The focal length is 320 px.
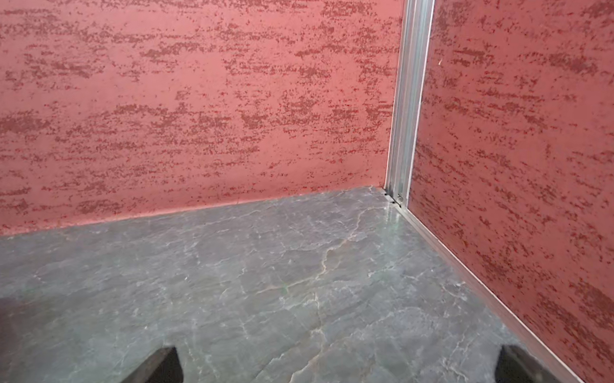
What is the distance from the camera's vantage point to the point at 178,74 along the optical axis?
432 mm

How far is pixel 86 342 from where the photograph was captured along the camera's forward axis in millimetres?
297

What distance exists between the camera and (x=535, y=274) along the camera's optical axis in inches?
13.10

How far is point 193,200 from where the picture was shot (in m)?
0.510

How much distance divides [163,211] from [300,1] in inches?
13.55

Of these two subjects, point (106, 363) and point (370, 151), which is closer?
point (106, 363)

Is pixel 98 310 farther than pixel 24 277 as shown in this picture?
No

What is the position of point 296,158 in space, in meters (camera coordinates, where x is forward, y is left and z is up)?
(0.521, 0.015, 0.049)

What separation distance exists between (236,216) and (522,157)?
0.368 meters

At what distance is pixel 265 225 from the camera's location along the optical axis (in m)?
0.447

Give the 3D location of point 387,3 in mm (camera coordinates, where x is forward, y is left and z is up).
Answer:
(462, -121, 260)

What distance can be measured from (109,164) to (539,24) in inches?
21.02

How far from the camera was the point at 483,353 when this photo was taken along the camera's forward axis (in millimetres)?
270

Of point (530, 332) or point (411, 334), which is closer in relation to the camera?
point (411, 334)

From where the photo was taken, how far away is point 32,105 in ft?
1.350

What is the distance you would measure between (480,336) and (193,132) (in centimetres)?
41.7

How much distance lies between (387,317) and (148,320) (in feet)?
0.735

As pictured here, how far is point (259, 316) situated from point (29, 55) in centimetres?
37.6

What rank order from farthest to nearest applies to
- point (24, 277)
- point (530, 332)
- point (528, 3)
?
point (24, 277) > point (530, 332) > point (528, 3)

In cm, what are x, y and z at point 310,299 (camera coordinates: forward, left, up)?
(33.1, -0.5, -10.3)

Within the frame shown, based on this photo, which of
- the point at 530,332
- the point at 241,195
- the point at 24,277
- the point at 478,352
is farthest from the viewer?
the point at 241,195

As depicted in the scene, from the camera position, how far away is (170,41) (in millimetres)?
415

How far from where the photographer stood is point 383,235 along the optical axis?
42.3 cm
